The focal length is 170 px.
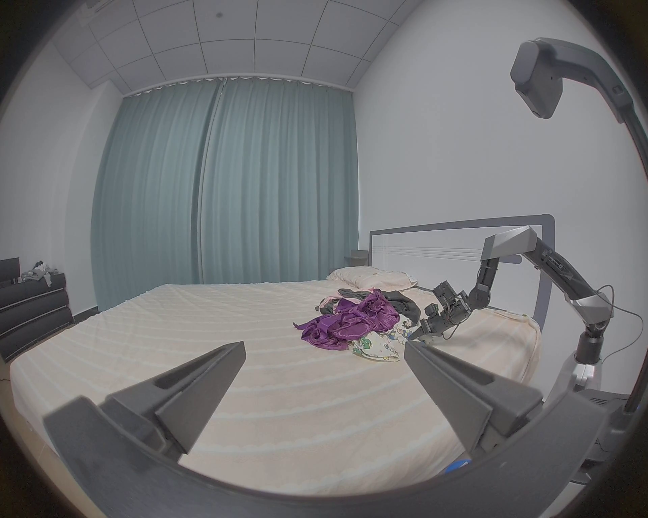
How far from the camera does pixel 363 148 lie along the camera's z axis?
1810 mm

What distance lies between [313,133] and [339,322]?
2.093 meters

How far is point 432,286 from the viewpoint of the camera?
102.7 centimetres

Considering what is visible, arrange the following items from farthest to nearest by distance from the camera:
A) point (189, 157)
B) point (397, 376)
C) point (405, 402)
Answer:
point (189, 157) > point (397, 376) > point (405, 402)

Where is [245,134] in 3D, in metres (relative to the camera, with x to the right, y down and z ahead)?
(-0.843, -1.362, 1.573)

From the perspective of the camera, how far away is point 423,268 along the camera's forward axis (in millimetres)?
1102

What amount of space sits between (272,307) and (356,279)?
0.629 metres

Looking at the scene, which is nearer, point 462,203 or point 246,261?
point 462,203

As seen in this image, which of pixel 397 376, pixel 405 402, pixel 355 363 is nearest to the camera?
pixel 405 402

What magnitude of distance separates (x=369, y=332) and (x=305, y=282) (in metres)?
0.986

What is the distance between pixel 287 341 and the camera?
552 mm

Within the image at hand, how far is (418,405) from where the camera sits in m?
0.267

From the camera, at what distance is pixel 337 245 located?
80.13 inches

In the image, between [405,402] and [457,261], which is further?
[457,261]

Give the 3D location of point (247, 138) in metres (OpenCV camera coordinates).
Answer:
(-0.815, -1.312, 1.583)

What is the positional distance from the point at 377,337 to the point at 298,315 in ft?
1.290

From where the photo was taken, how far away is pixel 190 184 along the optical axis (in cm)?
145.2

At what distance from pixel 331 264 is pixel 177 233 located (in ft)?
5.559

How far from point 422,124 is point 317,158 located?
1.172m

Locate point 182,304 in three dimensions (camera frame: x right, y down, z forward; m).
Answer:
(-0.792, 0.259, 0.816)

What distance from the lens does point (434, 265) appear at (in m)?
1.014

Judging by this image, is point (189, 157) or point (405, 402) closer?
point (405, 402)

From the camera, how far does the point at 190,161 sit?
56.06 inches
